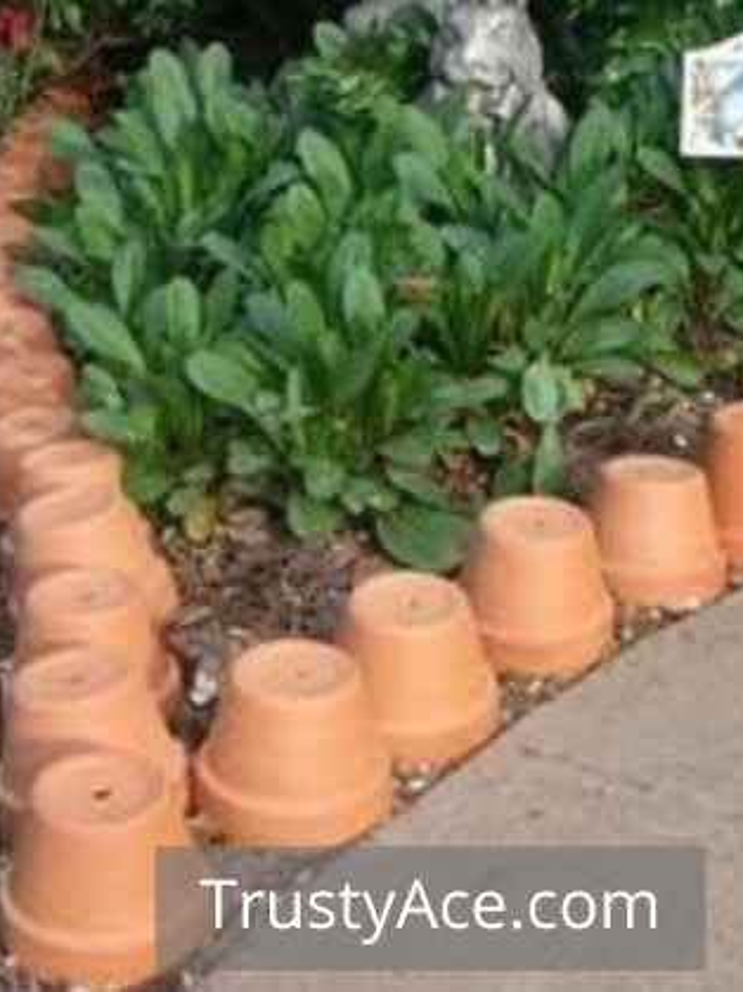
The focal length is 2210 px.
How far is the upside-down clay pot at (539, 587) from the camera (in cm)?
287.7
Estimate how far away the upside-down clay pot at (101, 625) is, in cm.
269.9
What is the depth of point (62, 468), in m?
3.16
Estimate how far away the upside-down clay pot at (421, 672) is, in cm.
268.0
